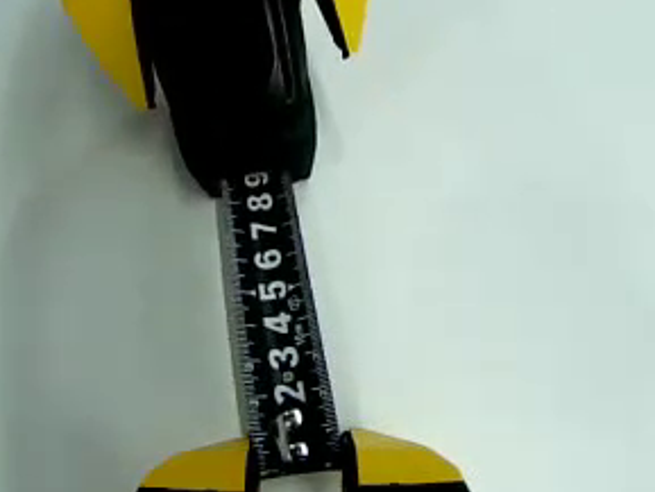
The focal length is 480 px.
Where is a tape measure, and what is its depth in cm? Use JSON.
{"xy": [286, 400], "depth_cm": 12.1}
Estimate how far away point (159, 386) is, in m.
0.135
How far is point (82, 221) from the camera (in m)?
0.165
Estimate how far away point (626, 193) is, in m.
0.156
